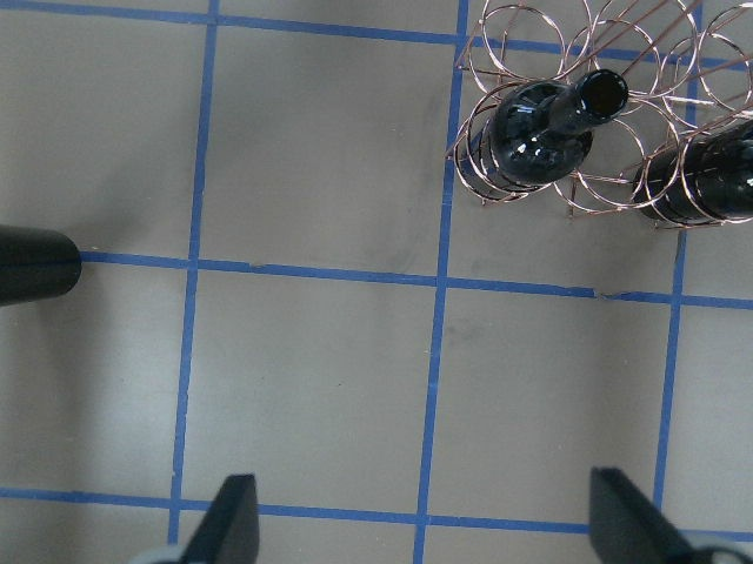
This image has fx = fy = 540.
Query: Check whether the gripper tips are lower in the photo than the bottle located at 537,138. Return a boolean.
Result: True.
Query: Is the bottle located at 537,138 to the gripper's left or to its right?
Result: That's right.
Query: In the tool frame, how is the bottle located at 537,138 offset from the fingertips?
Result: Go 0.090 m to the right, 0.134 m up and 0.207 m forward.
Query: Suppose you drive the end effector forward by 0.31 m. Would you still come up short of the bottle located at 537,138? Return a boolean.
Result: false
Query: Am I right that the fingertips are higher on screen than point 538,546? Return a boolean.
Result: True.
